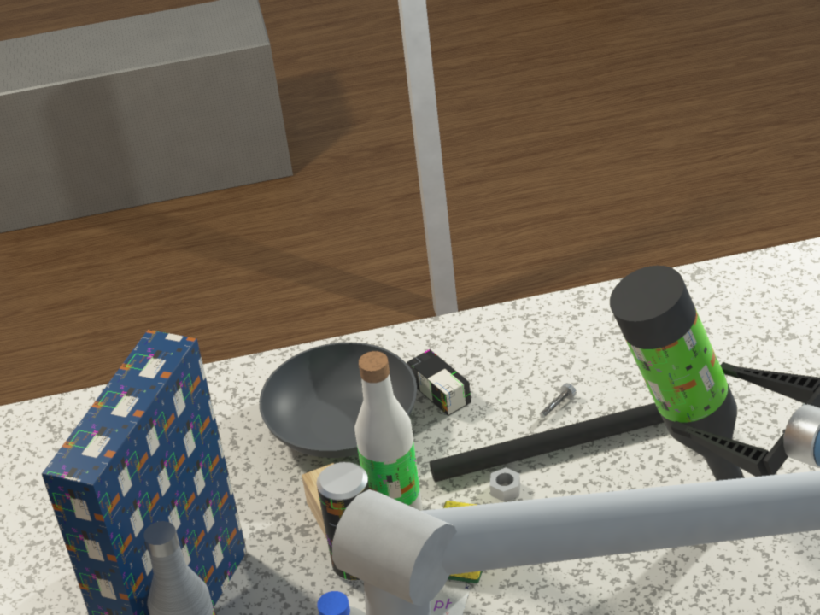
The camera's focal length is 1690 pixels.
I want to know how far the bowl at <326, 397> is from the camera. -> 6.7 ft
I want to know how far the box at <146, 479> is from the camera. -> 5.3 ft
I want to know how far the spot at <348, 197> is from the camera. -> 12.8 ft
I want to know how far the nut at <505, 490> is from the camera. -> 6.1 ft
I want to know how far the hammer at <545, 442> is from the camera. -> 6.3 ft
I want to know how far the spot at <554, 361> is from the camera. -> 6.7 ft
